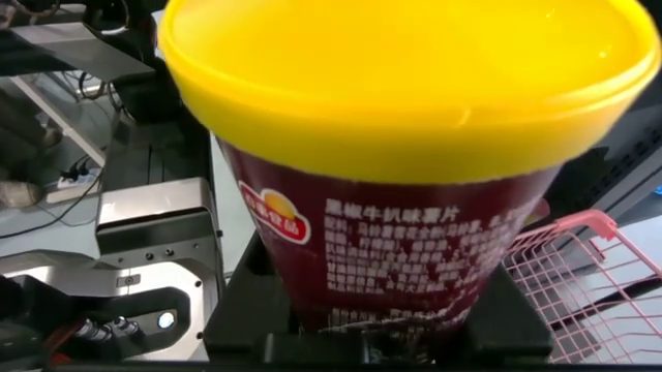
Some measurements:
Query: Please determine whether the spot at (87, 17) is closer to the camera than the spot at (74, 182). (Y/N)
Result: Y
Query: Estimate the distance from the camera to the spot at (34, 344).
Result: approx. 28.4 centimetres
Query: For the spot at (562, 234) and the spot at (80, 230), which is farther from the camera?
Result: the spot at (80, 230)
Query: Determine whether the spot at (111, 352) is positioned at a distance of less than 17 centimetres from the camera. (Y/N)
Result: N
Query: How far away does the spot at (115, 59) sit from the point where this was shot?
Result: approx. 41.0 centimetres
